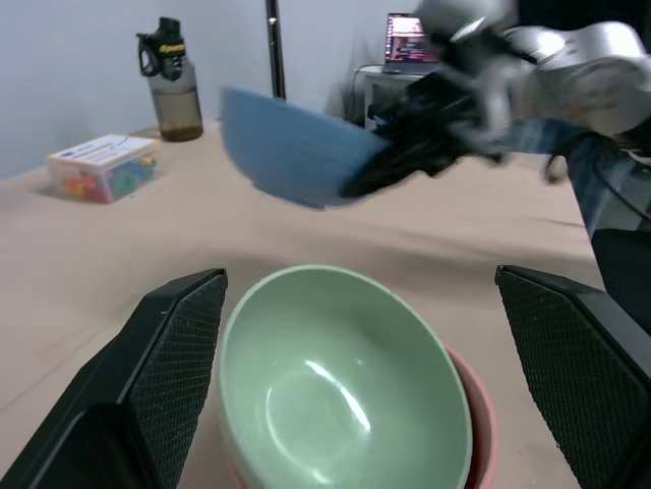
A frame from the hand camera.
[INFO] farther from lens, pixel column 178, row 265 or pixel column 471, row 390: pixel column 178, row 265
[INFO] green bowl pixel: column 335, row 387
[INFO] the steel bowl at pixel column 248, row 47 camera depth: no steel bowl visible
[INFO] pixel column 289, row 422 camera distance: 21 cm
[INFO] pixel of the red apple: no red apple in this image
